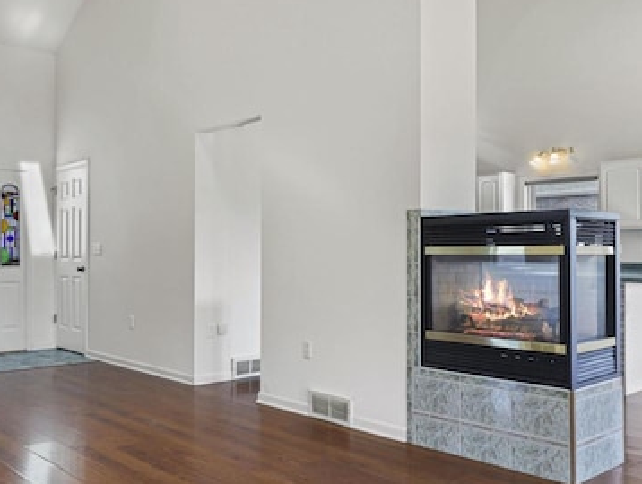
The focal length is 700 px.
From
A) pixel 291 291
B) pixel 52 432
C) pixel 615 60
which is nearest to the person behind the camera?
pixel 52 432

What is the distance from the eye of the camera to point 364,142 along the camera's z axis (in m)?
4.37

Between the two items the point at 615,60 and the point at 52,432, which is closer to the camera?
the point at 52,432

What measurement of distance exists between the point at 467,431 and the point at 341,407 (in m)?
0.92

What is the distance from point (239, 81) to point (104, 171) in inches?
89.5

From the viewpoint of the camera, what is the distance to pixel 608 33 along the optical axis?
300 inches

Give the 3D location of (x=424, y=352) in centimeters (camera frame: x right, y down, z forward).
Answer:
(58, 63, 402)

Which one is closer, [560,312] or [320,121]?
[560,312]

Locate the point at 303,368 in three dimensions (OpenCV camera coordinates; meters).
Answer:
(-0.12, 0.86, 4.73)

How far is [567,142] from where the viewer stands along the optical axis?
8.36 m

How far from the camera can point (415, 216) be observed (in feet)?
13.3

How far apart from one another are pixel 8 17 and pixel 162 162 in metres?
2.76

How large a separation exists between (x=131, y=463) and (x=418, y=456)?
1530mm

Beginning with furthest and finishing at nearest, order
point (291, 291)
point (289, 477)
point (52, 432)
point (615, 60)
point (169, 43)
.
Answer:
point (615, 60) > point (169, 43) > point (291, 291) > point (52, 432) > point (289, 477)

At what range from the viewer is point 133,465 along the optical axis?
349 cm

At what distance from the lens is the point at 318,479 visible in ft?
11.0

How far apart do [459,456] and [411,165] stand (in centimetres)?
163

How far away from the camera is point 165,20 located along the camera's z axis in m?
6.15

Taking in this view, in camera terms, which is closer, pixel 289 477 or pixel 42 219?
pixel 289 477

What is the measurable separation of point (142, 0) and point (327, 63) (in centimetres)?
274

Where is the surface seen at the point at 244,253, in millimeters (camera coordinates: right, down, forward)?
(-678, 105, 6125)

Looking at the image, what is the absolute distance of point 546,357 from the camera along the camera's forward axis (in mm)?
3531

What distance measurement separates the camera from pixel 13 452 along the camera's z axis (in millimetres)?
3669
